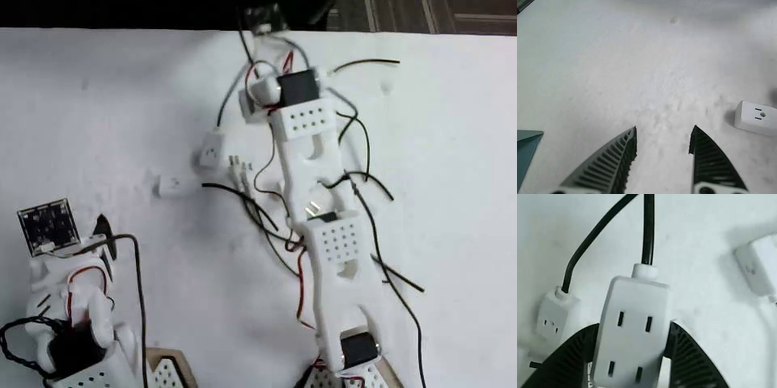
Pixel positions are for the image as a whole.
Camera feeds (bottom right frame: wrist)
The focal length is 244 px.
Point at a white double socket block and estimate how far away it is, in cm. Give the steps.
Location: (631, 332)
Endpoints: (600, 321), (668, 334)
Apparent span = sqrt((668 - 600)^2 + (334 - 321)^2) = 69 px
Actual span ≈ 3.3 cm
Depth = focal length * actual span / apparent span = 244 * 3.3 / 69 = 11.7 cm
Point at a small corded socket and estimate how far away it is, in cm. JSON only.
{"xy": [555, 317], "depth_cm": 21.4}
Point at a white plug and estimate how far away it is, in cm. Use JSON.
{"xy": [756, 267], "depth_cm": 21.2}
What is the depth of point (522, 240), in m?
0.23
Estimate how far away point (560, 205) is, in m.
0.23
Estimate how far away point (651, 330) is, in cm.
11.5
